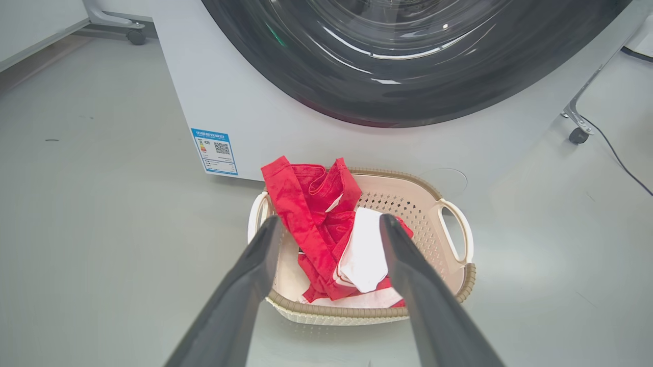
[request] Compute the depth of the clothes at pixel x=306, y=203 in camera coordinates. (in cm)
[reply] About 38.2 centimetres.
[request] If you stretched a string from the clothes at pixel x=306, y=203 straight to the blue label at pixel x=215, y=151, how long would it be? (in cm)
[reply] Just about 20.0 centimetres.
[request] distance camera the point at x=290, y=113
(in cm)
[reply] That's 37.3 centimetres.
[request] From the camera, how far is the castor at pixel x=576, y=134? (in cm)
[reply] 81.8 centimetres.
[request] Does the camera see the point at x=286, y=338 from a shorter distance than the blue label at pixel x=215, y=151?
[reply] yes
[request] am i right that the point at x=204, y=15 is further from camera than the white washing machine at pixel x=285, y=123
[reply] no
